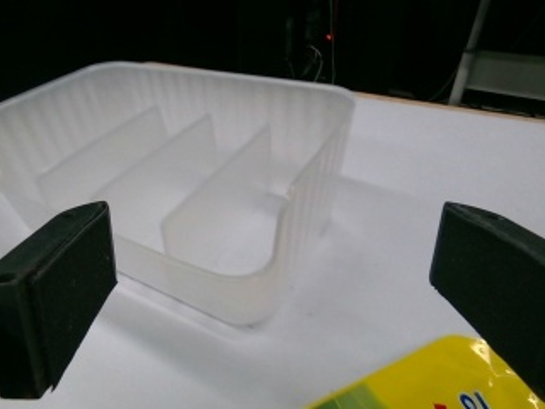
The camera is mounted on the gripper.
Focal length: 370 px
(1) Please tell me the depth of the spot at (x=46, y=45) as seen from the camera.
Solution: 1098 millimeters.
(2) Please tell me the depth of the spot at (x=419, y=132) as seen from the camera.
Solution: 386 millimeters.
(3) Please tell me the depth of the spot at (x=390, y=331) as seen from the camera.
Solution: 208 millimeters.
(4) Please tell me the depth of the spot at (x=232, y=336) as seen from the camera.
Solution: 204 millimeters.
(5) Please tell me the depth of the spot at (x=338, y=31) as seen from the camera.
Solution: 1828 millimeters.
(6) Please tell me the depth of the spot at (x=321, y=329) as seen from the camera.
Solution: 208 millimeters.
